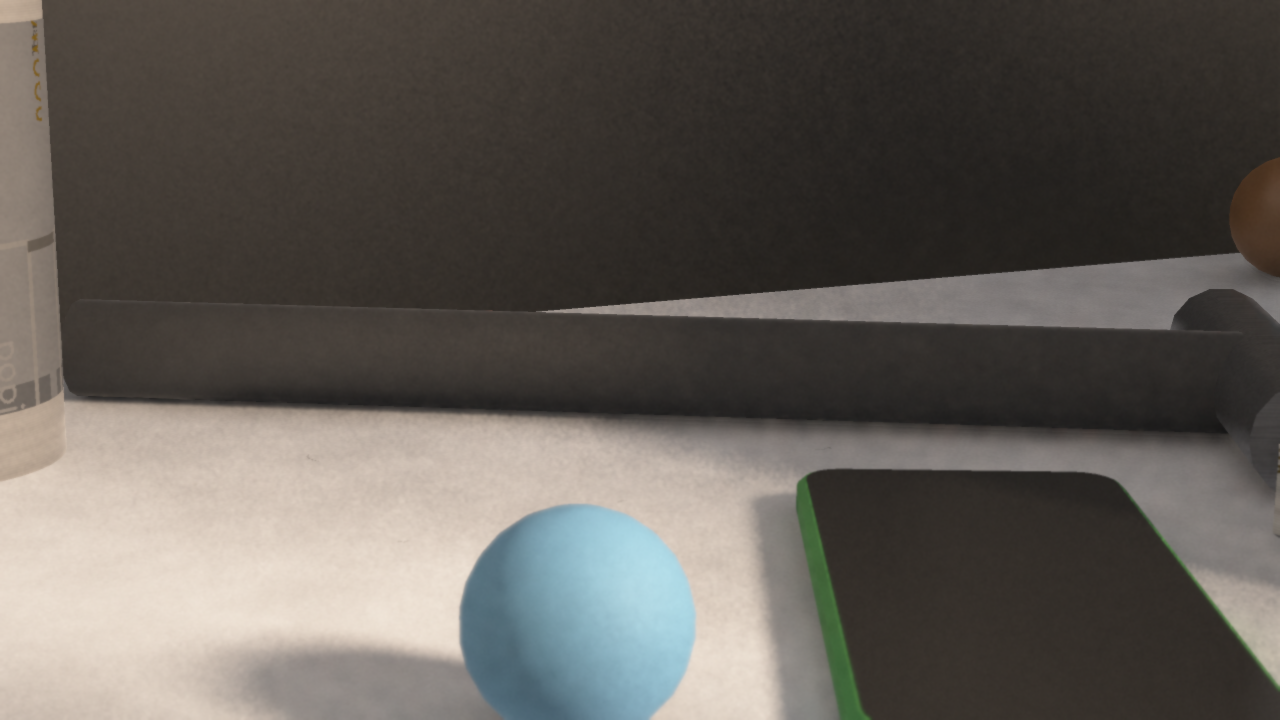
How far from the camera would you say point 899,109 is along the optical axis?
2.615 ft

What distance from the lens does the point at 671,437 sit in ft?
1.601

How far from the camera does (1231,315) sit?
509mm

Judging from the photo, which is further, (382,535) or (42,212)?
(42,212)

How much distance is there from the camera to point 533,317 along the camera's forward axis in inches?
19.77

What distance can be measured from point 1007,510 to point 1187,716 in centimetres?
10.5

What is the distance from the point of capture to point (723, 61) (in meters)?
0.759

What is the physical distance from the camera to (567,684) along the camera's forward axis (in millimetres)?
292

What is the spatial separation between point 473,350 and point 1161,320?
246 millimetres

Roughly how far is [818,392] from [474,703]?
7.33 inches

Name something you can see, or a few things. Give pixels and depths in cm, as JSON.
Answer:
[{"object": "hammer", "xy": [700, 365], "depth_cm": 49.2}]

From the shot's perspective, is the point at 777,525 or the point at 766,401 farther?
the point at 766,401

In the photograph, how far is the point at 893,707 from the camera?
30.4cm

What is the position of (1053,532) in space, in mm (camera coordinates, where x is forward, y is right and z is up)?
(389, 80, -33)

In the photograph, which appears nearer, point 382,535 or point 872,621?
point 872,621

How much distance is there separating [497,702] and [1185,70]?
63.4 centimetres

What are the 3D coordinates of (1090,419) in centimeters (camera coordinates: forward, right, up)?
(48.8, 11.0, -1.4)

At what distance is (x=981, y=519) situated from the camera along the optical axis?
0.397m
